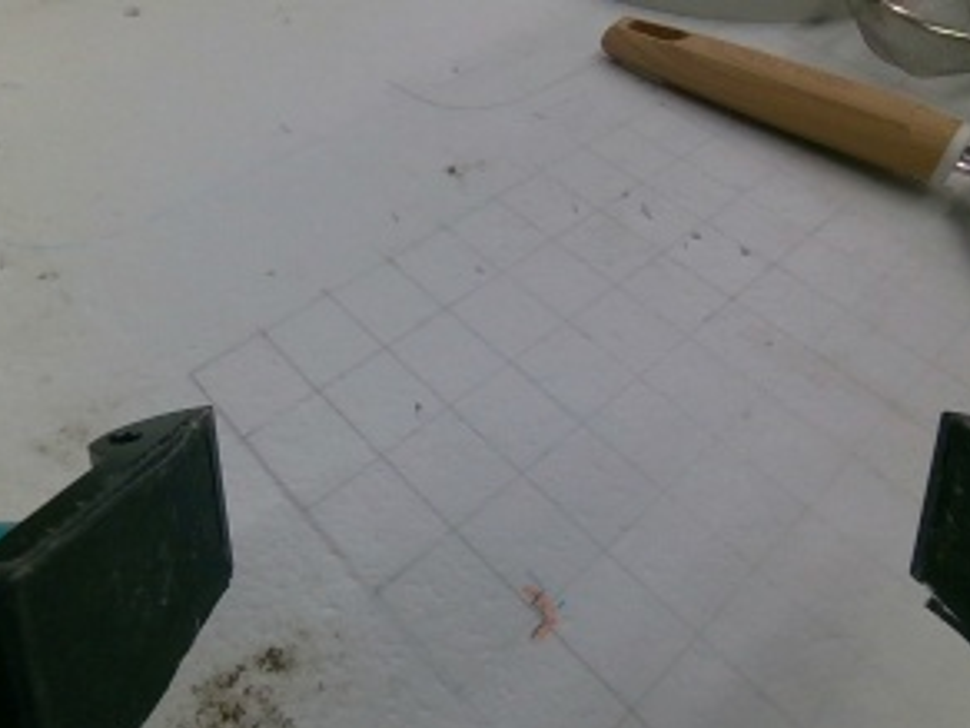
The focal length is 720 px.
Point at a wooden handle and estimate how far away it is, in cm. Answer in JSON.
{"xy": [805, 101], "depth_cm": 22.3}
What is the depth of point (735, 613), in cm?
13.9
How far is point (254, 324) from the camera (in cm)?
17.9
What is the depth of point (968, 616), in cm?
8.7
